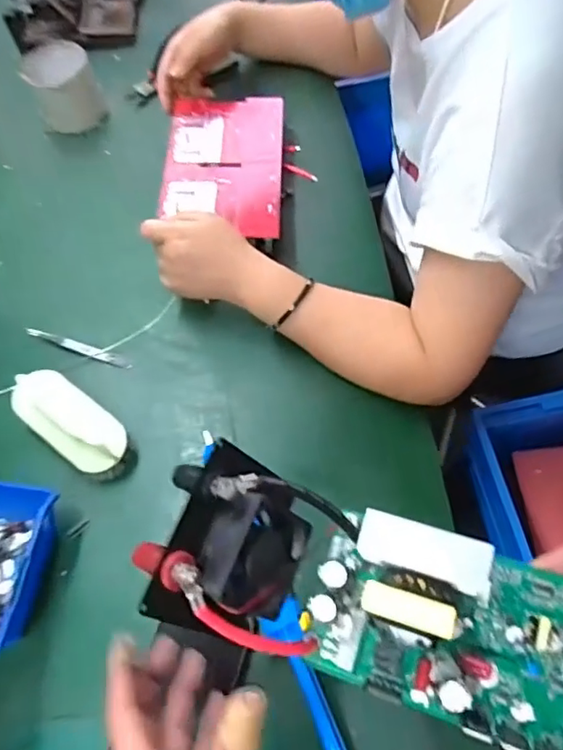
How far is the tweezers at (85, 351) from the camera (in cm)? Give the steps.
Edges: (26, 331), (130, 365)
Real size across the line of sight ≈ 11.2 cm
Apparent size = √((130 − 26)² + (365 − 331)²) = 109 px
Focal length ≈ 570 px
Distance = focal length × real size ÷ apparent size = 570 × 11.2 ÷ 109 = 58.6 cm
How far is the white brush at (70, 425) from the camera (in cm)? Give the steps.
Edges: (15, 376), (125, 467)
Real size across the line of sight ≈ 13.1 cm
Apparent size = √((125 − 15)² + (467 − 376)²) = 143 px
Distance = focal length × real size ÷ apparent size = 570 × 13.1 ÷ 143 = 52.2 cm
